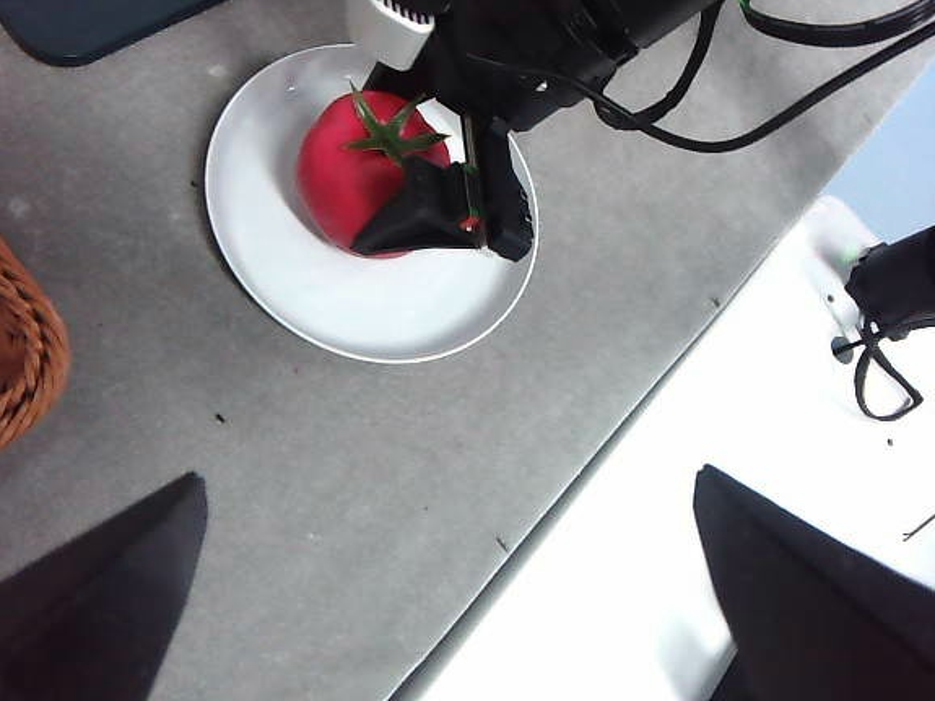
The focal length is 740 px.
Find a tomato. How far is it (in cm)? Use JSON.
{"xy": [348, 171], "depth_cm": 35.5}
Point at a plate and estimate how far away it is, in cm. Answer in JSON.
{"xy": [420, 306], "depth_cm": 40.8}
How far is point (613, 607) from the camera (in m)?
0.402
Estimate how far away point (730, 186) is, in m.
0.527
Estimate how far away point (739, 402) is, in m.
0.473
